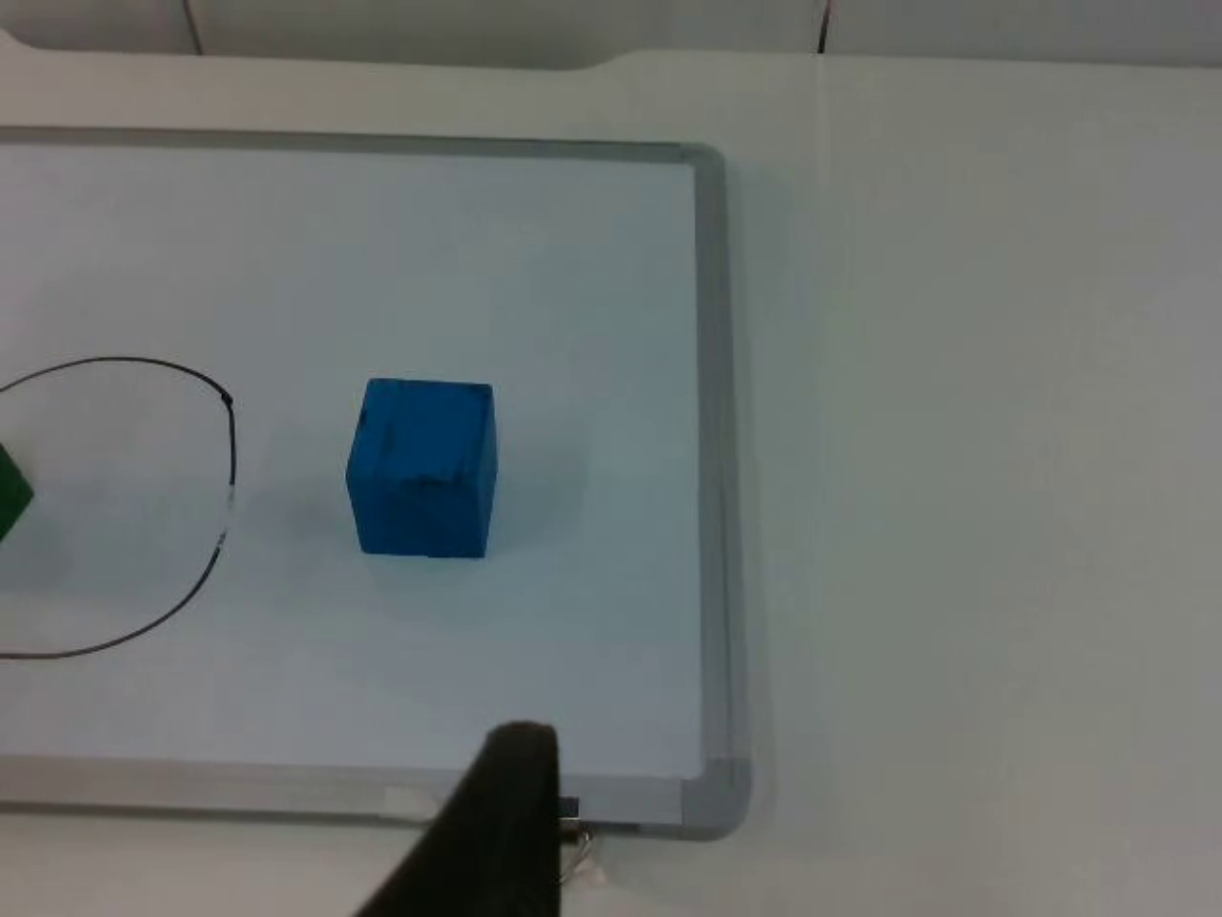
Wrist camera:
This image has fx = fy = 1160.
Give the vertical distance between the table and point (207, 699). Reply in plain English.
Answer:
Relative to the table, the height of point (207, 699) is 0.0 centimeters.
